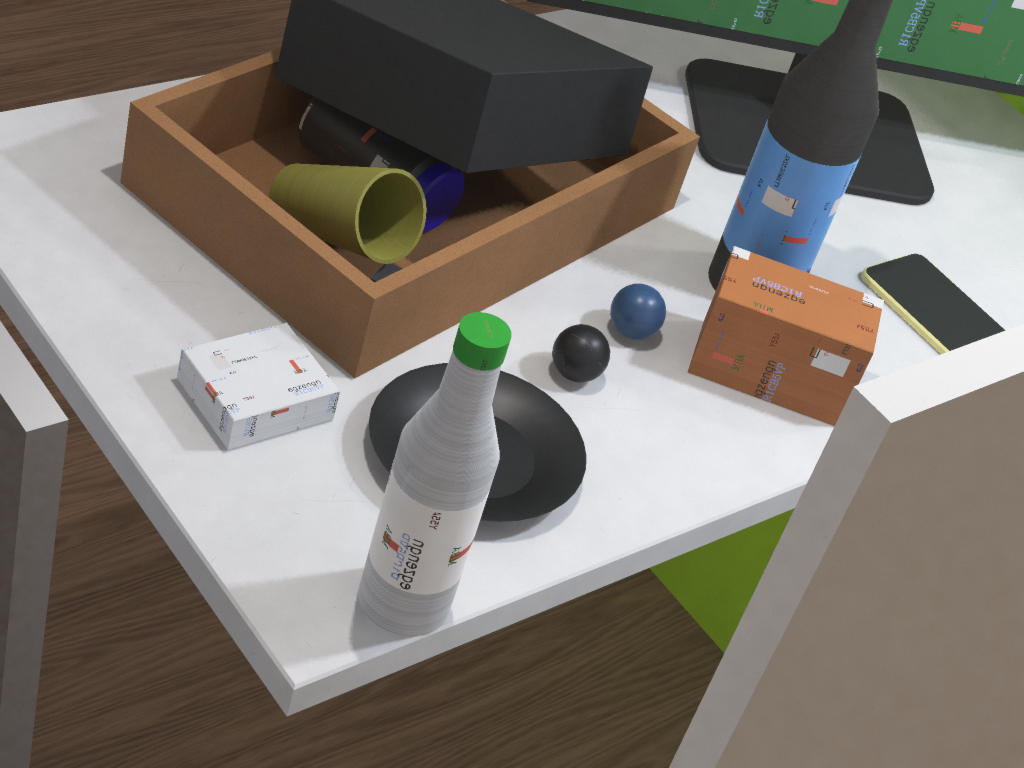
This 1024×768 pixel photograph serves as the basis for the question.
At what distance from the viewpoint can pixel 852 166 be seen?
56.42 inches

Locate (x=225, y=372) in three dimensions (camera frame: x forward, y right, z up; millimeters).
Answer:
(1277, -193, 8)

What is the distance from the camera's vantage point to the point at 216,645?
2.260 meters

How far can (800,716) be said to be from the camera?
32.47 inches

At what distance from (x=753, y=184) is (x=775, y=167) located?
30mm

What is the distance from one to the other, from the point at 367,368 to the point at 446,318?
81 millimetres

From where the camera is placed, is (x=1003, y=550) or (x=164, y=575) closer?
(x=1003, y=550)

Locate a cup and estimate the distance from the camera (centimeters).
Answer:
(339, 202), 136.0 centimeters

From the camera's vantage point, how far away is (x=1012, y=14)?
5.408ft

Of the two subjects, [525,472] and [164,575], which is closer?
[525,472]

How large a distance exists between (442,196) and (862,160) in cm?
44.4

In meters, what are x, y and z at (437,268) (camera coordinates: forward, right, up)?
(1.339, -0.053, 0.082)

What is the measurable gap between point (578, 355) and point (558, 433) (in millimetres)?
68

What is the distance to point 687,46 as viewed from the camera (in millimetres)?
1798

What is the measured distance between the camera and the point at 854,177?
1.679 m

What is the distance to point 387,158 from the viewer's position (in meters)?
1.454

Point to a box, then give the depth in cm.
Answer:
[786,336], 139.4 cm

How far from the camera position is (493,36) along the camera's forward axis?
1.445 metres

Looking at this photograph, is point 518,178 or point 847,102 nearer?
point 847,102
